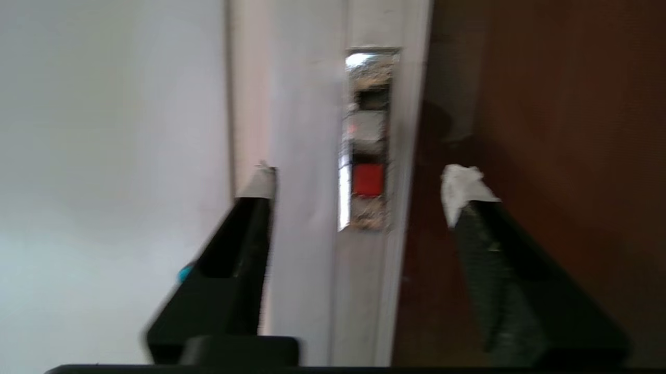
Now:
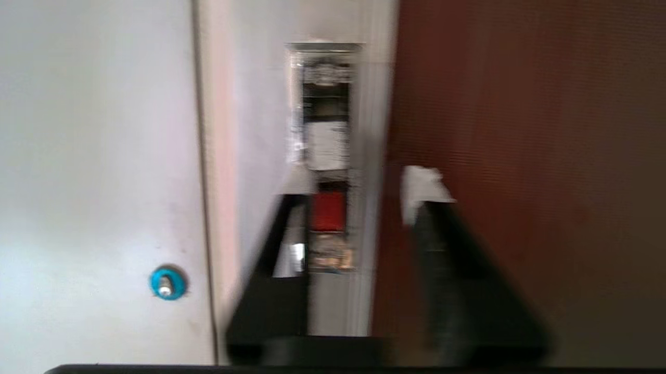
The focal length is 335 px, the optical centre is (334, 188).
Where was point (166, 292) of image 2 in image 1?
hidden
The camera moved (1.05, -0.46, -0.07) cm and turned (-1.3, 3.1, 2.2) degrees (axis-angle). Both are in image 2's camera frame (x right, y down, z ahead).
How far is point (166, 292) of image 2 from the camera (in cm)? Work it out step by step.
Match in image 1: hidden, so can't triangulate
Depth by eye ≈ 44.5 cm
